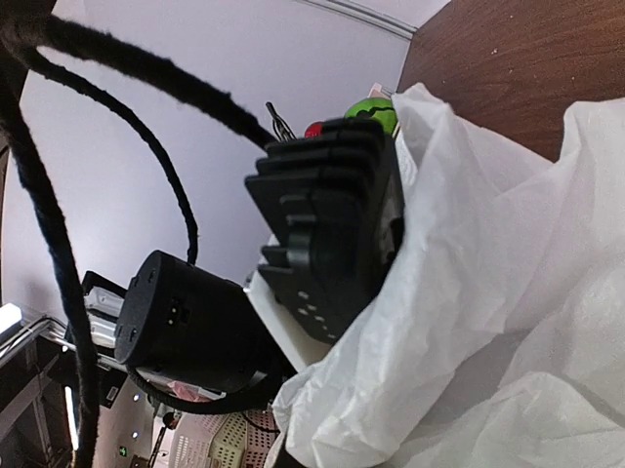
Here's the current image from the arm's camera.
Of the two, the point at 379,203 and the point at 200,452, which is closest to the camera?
the point at 379,203
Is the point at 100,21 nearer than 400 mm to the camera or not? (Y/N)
N
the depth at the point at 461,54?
386 mm
